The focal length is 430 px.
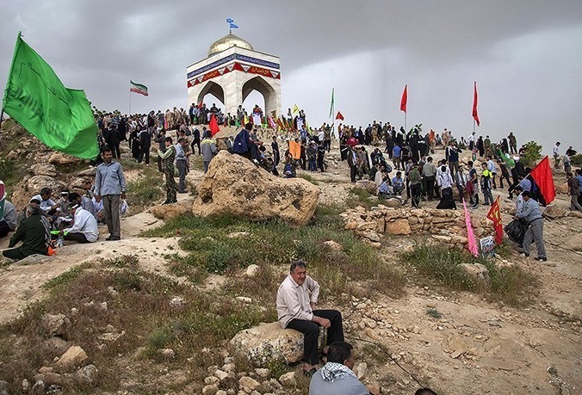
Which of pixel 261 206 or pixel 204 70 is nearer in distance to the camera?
pixel 261 206

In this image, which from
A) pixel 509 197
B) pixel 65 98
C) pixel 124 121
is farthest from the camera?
pixel 124 121

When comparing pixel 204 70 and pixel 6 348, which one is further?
pixel 204 70

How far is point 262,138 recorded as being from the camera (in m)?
26.2

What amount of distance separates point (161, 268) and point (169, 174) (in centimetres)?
441

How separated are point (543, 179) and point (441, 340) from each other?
7.06 m

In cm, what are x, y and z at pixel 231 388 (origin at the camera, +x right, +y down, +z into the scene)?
(-57, 181, 406)

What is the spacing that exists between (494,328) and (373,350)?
2087 millimetres

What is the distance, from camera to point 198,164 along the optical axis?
17.6 metres

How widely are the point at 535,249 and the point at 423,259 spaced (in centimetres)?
351

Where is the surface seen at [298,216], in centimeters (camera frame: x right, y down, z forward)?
(17, 43, 965)

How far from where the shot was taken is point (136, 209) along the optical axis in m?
11.4

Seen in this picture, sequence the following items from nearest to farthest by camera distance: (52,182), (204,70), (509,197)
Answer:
(52,182) < (509,197) < (204,70)

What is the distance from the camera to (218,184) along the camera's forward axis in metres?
9.57

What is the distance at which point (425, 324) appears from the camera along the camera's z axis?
234 inches

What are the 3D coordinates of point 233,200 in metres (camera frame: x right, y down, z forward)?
(-1.25, 0.05, 9.31)

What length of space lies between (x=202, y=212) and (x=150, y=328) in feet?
15.6

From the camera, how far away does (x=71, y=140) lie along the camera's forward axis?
7.37 metres

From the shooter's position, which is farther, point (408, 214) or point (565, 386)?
point (408, 214)

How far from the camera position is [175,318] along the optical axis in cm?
522

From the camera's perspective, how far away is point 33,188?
35.7ft

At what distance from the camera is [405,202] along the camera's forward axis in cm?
1415

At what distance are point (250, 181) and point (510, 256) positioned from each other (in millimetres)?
5978
